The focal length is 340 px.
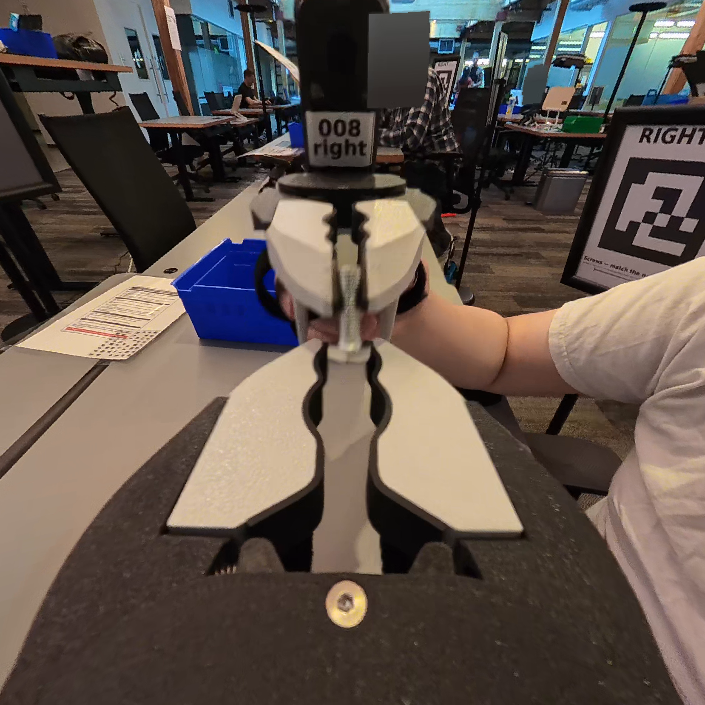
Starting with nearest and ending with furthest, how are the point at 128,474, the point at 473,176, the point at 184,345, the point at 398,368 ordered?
the point at 398,368, the point at 128,474, the point at 184,345, the point at 473,176

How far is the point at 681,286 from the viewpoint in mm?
290

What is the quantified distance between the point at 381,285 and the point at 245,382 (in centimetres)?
5.2

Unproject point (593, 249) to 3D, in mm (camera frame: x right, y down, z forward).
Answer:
(474, -201, 685)

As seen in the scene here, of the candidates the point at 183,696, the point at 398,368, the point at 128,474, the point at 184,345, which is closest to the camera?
the point at 183,696

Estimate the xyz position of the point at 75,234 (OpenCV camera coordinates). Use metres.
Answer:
(-2.479, -1.044, 3.093)

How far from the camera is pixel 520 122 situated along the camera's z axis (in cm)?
432.0

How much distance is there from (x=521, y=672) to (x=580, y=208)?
5.00 metres

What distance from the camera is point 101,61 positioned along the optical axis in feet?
7.56

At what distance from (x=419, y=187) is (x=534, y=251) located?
1376 millimetres

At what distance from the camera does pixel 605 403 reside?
1485mm

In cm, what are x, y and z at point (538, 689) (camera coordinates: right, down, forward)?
(2.3, 4.2, 4.1)

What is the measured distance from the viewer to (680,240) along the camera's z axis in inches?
22.19

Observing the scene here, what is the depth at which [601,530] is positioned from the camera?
0.34m

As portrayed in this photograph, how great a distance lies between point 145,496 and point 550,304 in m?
2.48

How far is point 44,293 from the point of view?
0.83 metres

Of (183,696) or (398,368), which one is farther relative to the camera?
(398,368)

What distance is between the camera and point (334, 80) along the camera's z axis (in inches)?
7.14

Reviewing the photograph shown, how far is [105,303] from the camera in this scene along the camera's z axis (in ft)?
2.15

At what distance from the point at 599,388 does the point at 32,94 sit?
22.700 feet

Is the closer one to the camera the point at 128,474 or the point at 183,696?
the point at 183,696

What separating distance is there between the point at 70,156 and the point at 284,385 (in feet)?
4.03
